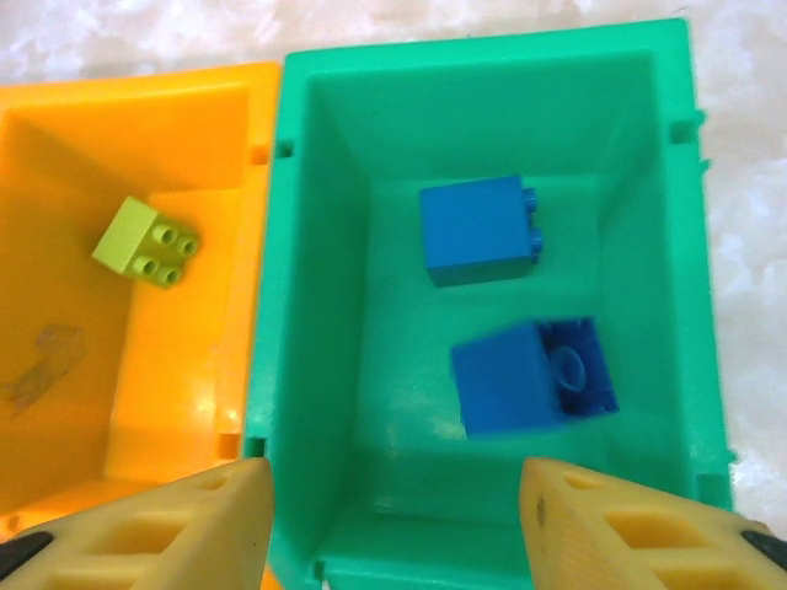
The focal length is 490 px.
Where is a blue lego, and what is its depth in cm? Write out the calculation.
Location: (482, 239)
Edge pixels: (423, 239), (531, 224)
Apparent size = √((531 − 423)² + (239 − 224)²) = 109 px
True size ≈ 3.9 cm
Distance = focal length × true size / apparent size = 490 × 3.9 / 109 = 17.5 cm
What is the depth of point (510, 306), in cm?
20.1
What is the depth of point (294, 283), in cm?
14.2
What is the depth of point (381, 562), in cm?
15.2
